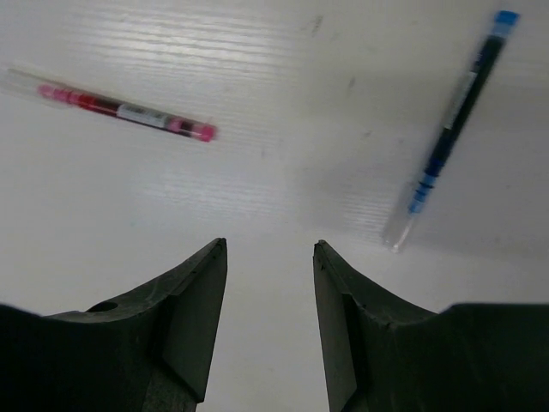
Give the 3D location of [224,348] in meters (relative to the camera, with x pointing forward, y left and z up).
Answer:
(0.301, 0.052, -0.130)

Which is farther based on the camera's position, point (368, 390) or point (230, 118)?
point (230, 118)

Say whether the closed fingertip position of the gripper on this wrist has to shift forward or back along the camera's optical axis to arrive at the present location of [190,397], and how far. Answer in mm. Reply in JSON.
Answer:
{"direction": "back", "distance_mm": 56}

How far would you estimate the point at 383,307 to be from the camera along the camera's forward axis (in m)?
0.076

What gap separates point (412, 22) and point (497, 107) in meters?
0.064

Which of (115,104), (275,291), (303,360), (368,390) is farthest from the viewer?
(303,360)

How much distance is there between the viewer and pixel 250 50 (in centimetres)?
18.4

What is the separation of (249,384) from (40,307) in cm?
21.2

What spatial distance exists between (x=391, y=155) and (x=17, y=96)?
0.244 metres

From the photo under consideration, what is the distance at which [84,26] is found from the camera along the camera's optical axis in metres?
0.192

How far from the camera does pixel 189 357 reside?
0.092 metres

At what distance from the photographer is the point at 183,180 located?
22.9cm

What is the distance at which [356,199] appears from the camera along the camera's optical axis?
215mm

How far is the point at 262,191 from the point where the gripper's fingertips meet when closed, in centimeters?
7.9

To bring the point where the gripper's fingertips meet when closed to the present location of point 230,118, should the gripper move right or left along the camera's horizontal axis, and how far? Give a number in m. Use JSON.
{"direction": "left", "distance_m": 0.025}

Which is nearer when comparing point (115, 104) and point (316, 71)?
point (316, 71)

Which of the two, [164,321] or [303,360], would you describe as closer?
[164,321]

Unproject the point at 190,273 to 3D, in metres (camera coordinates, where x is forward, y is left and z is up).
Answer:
(0.101, 0.027, -0.021)

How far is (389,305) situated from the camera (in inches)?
3.04

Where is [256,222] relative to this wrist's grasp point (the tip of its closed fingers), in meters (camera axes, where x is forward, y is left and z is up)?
(0.086, 0.012, 0.006)

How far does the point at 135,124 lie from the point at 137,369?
18.8 cm

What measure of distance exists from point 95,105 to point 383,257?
21.2 cm

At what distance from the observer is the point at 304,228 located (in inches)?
9.08

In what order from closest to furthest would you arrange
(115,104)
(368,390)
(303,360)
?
(368,390) → (115,104) → (303,360)

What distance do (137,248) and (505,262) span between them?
0.864 feet

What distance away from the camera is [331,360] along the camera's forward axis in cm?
9.6

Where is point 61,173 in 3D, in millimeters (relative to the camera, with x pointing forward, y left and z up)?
(242, 160, 22)
